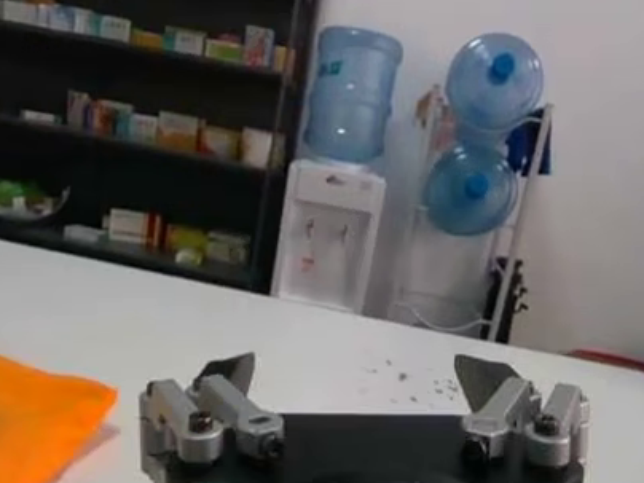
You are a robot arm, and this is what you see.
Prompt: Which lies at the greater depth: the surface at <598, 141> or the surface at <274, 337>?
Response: surface at <598, 141>

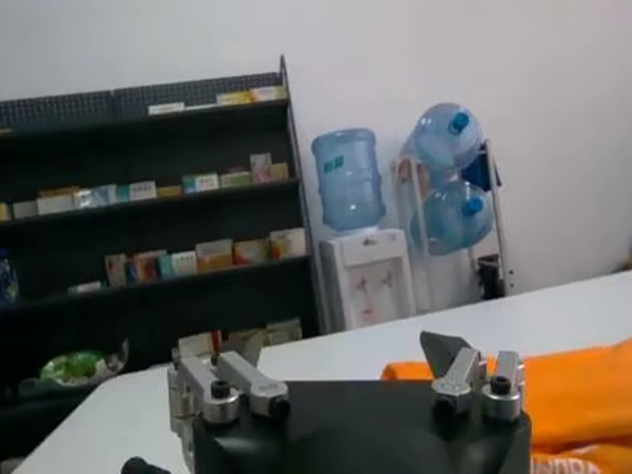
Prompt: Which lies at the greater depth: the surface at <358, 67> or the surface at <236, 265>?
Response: surface at <358, 67>

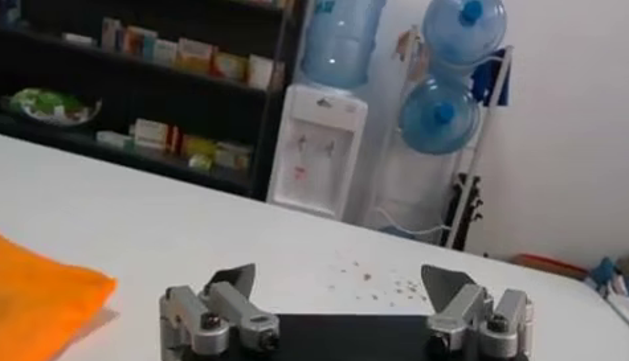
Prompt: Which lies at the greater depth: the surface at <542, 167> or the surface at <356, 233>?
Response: surface at <542, 167>

